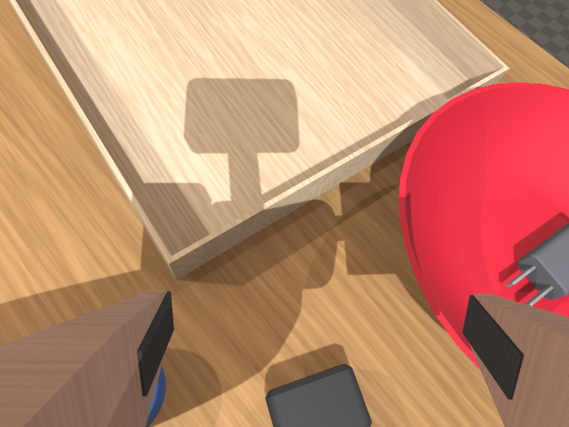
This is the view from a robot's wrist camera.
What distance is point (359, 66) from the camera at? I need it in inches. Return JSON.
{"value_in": 11.0}
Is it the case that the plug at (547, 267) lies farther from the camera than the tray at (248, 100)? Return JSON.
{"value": false}
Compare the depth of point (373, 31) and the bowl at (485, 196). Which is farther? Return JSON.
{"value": "point (373, 31)"}
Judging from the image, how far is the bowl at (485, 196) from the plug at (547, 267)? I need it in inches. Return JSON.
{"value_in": 2.1}
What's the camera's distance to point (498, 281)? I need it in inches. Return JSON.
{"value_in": 8.8}
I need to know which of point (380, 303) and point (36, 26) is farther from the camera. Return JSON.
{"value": "point (36, 26)"}
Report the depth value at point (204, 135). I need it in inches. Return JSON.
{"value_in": 9.5}
